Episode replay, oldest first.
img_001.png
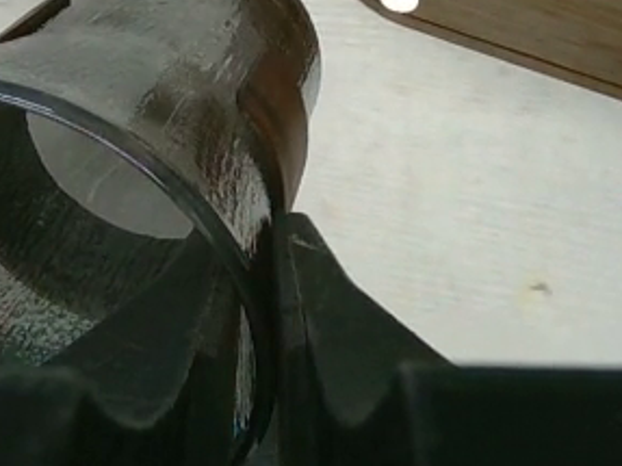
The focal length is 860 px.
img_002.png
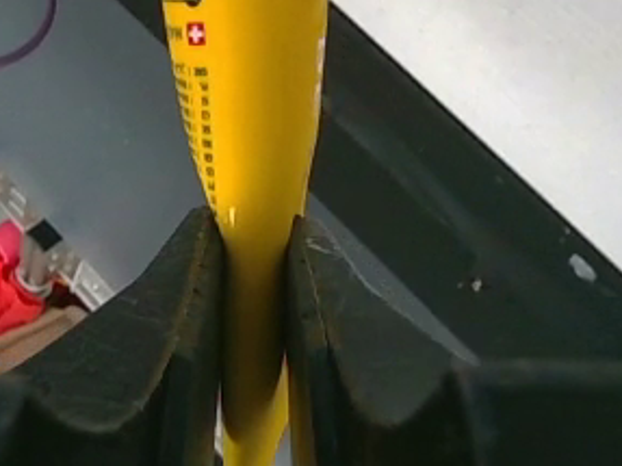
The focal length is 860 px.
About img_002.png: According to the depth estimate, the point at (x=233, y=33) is 12.0 cm from the camera.
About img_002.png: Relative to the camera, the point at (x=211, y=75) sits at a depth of 12.3 cm.
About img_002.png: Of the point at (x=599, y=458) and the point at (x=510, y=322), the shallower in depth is the point at (x=599, y=458).
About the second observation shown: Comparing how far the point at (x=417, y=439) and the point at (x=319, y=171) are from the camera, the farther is the point at (x=319, y=171).
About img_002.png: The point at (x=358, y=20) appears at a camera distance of 45.6 cm.
